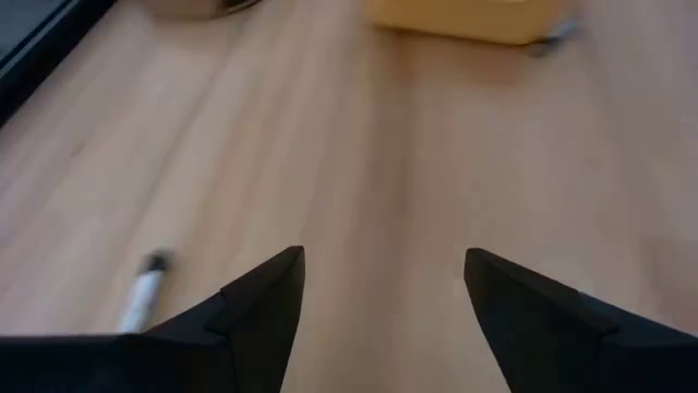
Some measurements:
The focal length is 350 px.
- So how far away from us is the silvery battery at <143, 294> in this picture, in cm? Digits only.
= 16.4
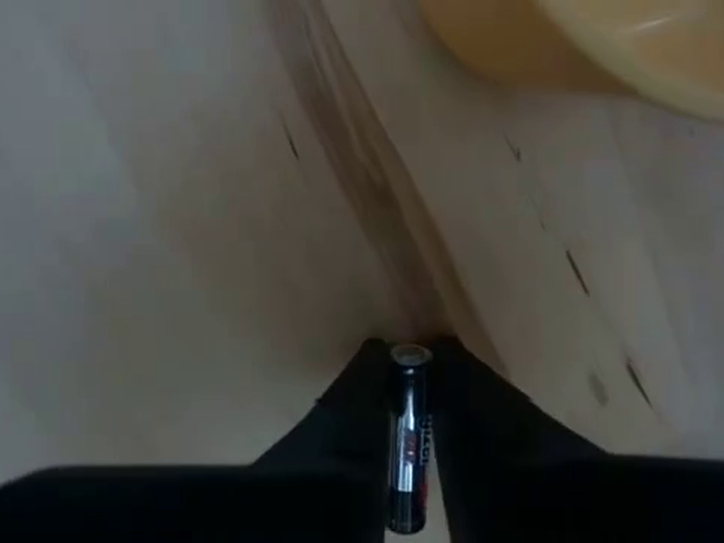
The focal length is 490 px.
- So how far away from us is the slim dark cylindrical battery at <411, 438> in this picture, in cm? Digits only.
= 9.7
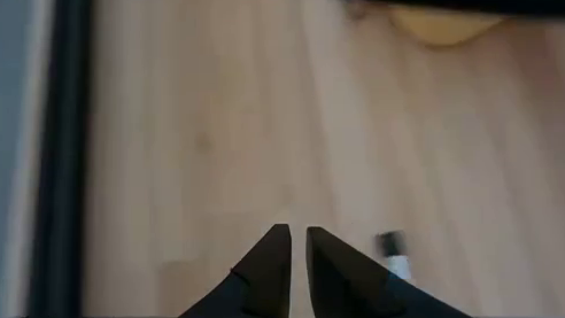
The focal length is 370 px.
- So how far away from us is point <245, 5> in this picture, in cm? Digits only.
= 23.2
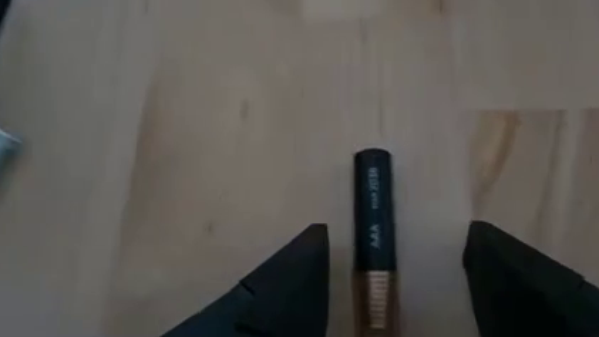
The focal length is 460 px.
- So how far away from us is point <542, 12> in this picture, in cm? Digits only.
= 12.8
